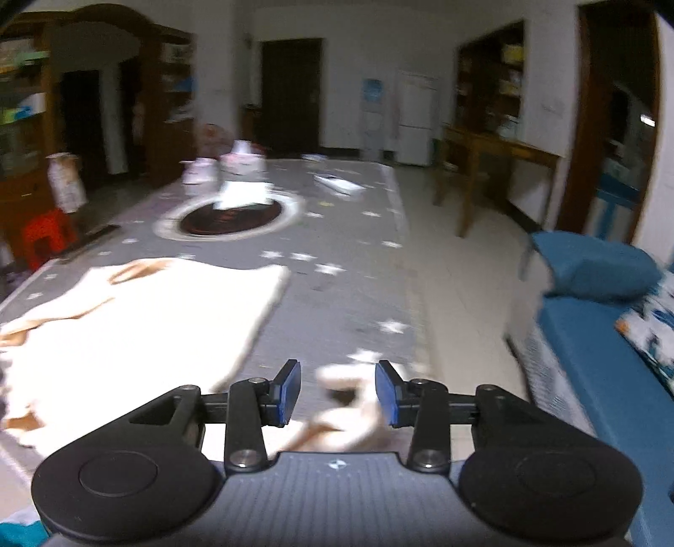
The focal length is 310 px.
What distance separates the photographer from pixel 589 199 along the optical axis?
1709mm

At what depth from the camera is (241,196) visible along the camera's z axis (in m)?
0.687

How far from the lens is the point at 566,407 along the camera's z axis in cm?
65.4

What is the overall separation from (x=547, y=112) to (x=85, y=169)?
18.680 ft

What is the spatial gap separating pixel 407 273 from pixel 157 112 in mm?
3941

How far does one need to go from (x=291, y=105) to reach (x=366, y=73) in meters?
1.256

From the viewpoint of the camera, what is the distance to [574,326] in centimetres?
77.1

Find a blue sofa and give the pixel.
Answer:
[611, 337]

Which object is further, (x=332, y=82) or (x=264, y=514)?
(x=332, y=82)

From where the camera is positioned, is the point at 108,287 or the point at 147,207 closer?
the point at 108,287

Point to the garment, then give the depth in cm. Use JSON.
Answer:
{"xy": [139, 320], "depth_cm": 28.4}

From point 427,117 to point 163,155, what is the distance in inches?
141.33

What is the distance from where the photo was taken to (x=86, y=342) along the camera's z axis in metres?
0.262

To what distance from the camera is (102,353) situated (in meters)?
0.250

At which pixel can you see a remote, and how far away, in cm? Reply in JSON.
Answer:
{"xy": [339, 185], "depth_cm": 72.3}

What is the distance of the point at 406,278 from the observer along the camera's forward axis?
0.403 m

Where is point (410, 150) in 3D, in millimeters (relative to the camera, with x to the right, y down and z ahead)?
(1064, -2048, 4114)

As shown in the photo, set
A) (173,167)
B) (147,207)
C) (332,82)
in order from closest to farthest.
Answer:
(147,207) → (173,167) → (332,82)

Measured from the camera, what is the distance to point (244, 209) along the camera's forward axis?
0.626 metres

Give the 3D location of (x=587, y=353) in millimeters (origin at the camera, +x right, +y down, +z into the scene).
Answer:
(724, 180, 680)
